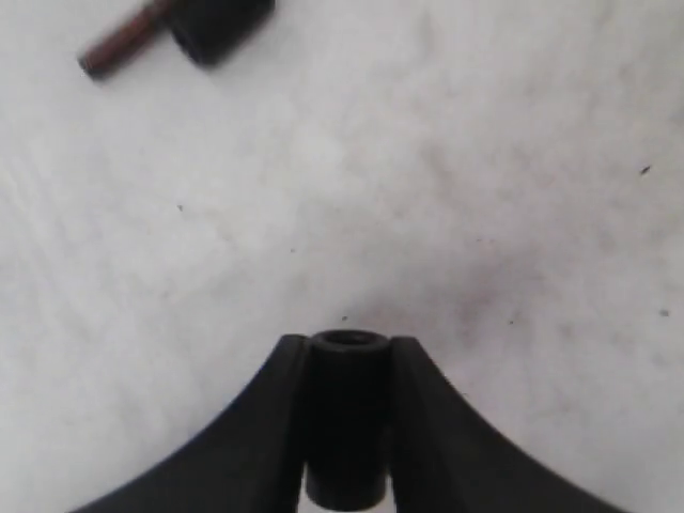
### Between the sleeve @ (346, 417) and point (323, 113), which is at greater depth?
Point (323, 113)

### Depth estimate for point (424, 102), please.
0.193 metres

### How much distance separates the camera from point (522, 264)?
0.180 metres

